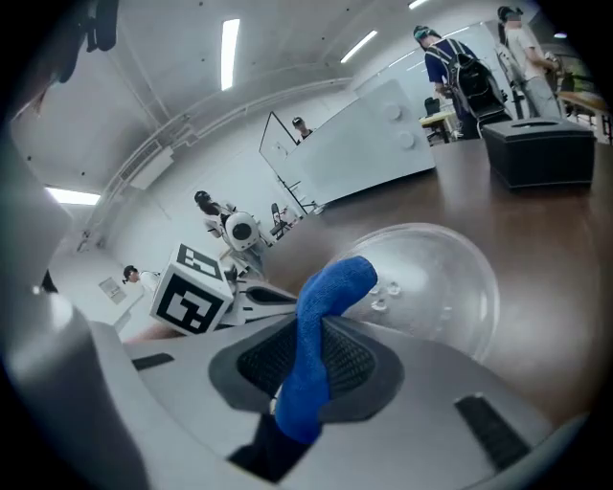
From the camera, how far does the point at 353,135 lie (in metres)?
0.33

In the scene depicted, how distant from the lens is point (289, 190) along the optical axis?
280.3 cm

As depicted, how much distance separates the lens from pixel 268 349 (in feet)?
0.23

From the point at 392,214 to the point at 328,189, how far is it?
297 millimetres

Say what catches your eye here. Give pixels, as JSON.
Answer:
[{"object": "glass plate", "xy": [451, 286]}]

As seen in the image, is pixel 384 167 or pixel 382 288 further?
pixel 384 167

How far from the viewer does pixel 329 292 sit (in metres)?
0.11

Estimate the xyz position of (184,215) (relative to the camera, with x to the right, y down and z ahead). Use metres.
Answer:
(-2.621, -0.602, 2.438)

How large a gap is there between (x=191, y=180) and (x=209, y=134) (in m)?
1.11

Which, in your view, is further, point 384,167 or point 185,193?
point 185,193

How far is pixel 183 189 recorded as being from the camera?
7.715ft

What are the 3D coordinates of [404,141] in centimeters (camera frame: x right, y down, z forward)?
(23.1, -25.3, 27.0)

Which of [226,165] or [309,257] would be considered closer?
[309,257]

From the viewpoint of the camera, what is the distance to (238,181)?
2.78m

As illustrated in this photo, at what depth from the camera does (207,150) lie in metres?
2.40

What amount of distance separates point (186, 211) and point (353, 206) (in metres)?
3.42

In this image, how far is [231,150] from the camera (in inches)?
102.57

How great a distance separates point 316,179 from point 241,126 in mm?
3559
